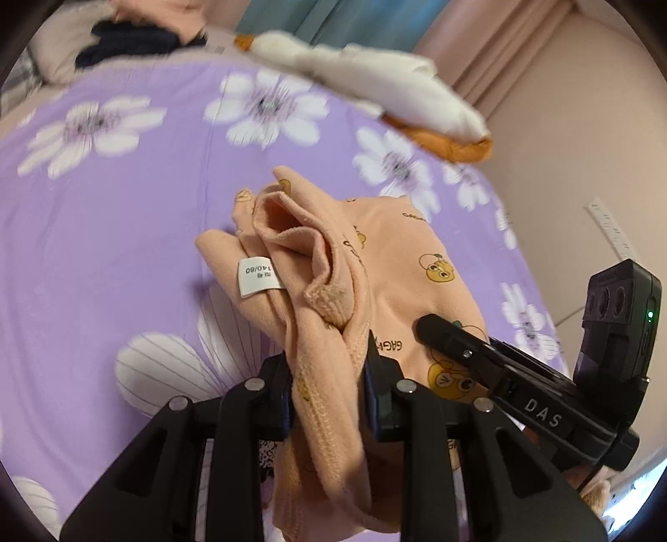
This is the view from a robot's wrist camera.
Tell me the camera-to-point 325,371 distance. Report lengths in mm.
86
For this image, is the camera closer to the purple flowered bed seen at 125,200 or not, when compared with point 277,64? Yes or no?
yes
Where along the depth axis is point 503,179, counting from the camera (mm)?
1160
